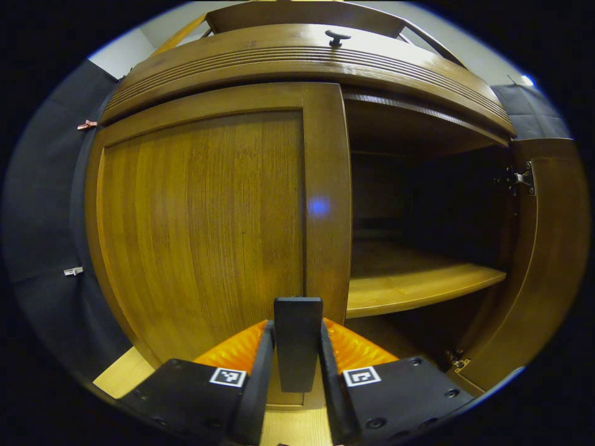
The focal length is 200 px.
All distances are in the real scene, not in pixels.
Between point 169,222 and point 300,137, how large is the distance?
130 mm

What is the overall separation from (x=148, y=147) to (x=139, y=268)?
0.427ft

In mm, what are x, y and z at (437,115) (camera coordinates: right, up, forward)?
(142, 124, 134)

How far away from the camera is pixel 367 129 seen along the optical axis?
23.7 cm

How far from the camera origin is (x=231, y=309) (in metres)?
0.152

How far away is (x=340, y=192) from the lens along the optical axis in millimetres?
140

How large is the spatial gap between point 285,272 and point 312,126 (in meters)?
0.128

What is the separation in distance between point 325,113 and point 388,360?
0.187m

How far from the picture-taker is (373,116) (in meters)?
0.176

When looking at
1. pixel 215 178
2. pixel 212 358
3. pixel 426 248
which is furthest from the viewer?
pixel 426 248

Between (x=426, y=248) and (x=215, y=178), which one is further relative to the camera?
(x=426, y=248)

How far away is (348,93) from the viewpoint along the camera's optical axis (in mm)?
134

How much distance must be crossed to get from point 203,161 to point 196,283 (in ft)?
0.378

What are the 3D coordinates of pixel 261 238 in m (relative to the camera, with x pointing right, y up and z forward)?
(-0.026, -0.013, 0.144)

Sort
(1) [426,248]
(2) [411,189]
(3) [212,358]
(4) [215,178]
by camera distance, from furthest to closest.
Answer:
1. (2) [411,189]
2. (1) [426,248]
3. (4) [215,178]
4. (3) [212,358]

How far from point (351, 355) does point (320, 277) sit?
0.076 m

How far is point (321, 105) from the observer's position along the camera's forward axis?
0.129 m

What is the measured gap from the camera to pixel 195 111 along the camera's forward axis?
0.406ft

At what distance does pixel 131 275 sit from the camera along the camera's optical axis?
144 mm

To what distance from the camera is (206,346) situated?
0.159 m

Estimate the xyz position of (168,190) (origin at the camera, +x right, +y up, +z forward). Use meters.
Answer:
(-0.106, 0.031, 0.136)

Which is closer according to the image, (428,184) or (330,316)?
(330,316)

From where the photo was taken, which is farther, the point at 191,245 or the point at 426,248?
the point at 426,248
